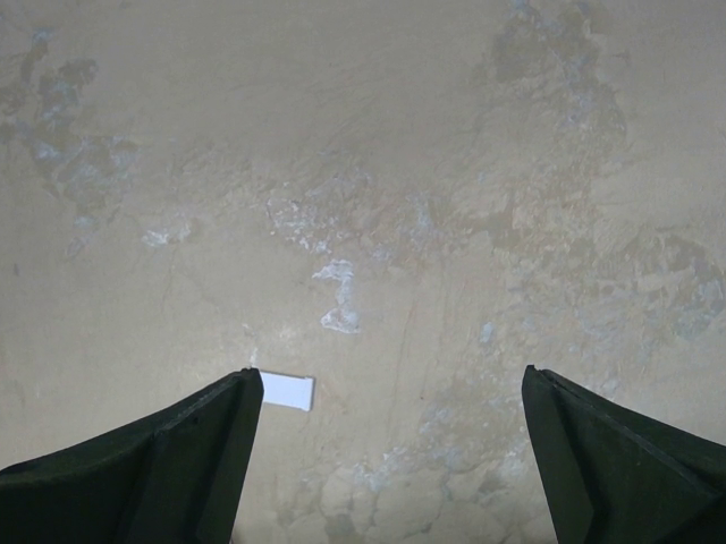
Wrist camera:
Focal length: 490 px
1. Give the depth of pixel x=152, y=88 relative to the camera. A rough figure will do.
~0.43 meters.
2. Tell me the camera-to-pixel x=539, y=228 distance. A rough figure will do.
~0.36 meters.
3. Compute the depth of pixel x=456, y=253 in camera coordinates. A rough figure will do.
~0.37 meters.
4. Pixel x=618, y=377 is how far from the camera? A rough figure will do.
~0.35 meters.
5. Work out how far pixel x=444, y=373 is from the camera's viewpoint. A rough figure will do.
~0.37 meters.
